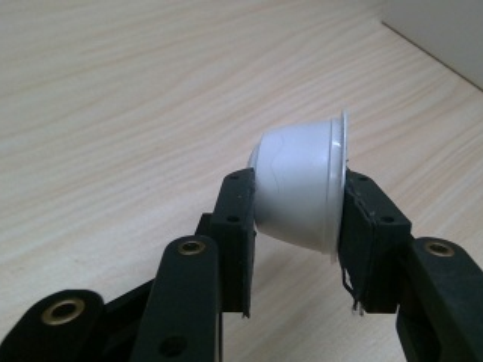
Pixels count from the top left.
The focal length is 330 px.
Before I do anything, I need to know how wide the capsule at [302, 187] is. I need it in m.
Roughly 0.026 m.
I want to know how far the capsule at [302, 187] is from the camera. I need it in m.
It's roughly 0.094 m from the lens.
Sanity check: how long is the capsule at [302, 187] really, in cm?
Maybe 4.0 cm.
